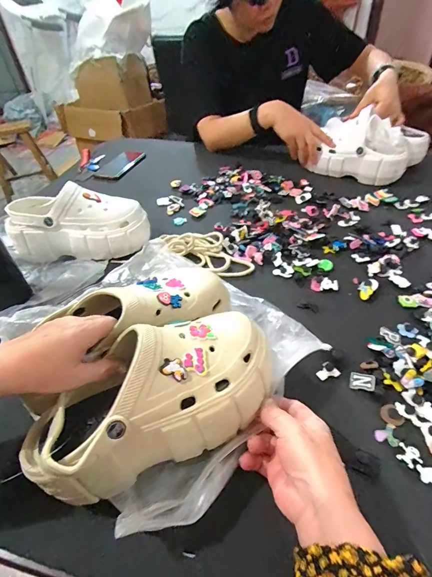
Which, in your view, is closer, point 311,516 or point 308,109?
point 311,516

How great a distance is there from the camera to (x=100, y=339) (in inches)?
13.55

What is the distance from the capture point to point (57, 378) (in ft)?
0.998

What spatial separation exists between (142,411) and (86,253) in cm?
39.5

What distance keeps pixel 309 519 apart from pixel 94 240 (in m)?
0.509

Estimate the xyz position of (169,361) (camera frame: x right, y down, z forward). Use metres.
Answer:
(-0.043, 0.069, 0.308)

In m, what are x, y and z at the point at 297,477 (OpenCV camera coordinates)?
(0.065, 0.150, 0.262)

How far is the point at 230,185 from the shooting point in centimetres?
77.1

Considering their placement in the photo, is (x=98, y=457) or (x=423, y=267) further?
(x=423, y=267)

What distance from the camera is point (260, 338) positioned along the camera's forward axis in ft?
1.141

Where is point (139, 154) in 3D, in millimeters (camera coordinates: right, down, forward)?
(-211, -370, 909)

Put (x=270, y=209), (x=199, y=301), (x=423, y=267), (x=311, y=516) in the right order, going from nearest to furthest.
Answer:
(x=311, y=516)
(x=199, y=301)
(x=423, y=267)
(x=270, y=209)

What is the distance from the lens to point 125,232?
57.4 centimetres

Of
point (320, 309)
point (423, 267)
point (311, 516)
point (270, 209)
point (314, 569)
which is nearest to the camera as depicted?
point (314, 569)

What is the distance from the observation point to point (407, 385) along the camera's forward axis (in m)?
0.377

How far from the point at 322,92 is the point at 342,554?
8.825 ft

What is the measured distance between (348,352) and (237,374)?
0.600 ft

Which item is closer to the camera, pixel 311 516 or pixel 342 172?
pixel 311 516

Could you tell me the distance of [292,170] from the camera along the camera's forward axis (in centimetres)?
95.5

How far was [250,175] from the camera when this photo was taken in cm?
78.7

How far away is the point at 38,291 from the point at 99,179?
1.424 feet

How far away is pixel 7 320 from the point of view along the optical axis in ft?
1.403

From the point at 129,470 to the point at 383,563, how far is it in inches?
8.07
